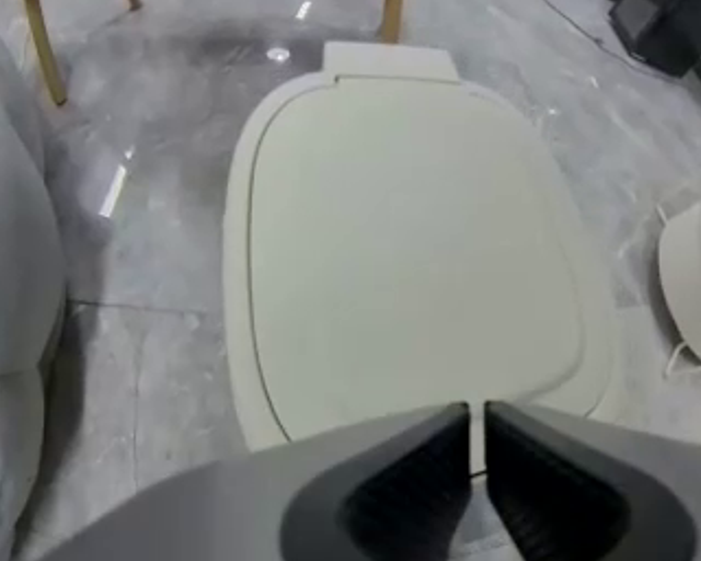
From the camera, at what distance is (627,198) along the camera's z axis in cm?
66.5

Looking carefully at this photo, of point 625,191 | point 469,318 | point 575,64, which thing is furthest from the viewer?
point 575,64

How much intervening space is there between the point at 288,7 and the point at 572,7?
54.59 inches

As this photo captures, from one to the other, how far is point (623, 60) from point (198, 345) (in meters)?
1.821

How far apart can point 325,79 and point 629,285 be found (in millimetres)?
778

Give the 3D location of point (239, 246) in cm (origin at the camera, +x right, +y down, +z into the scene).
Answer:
(-5.6, -1.6, 17.2)

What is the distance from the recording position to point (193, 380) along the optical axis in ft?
1.763

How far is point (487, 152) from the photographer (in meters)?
0.189

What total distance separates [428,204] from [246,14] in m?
1.051

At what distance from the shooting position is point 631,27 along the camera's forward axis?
2.958 feet

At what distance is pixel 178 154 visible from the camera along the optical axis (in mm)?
669

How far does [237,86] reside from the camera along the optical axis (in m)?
0.734

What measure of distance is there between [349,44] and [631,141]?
108.1 centimetres

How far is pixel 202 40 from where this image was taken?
0.790 metres

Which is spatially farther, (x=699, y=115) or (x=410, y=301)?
(x=699, y=115)

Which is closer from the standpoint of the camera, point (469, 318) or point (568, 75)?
point (469, 318)

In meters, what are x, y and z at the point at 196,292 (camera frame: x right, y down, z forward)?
(-0.263, 0.022, 0.581)

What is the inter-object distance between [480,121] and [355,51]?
11.2cm

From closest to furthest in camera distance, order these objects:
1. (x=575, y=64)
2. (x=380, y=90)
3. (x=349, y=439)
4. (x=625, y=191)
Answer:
(x=349, y=439) < (x=380, y=90) < (x=625, y=191) < (x=575, y=64)

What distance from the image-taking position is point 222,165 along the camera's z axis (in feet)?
2.173

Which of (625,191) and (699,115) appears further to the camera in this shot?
(699,115)

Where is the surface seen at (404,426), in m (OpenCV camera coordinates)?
(0.013, 0.041, 0.090)

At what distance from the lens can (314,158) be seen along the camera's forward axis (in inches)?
7.34
